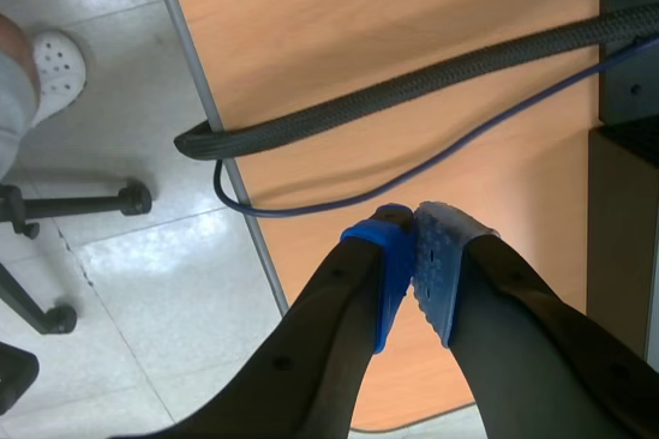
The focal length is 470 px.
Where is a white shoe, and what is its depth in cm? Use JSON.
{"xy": [60, 62], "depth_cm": 84.3}
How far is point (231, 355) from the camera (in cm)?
119.1
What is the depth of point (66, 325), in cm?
105.8
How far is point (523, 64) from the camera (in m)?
0.28
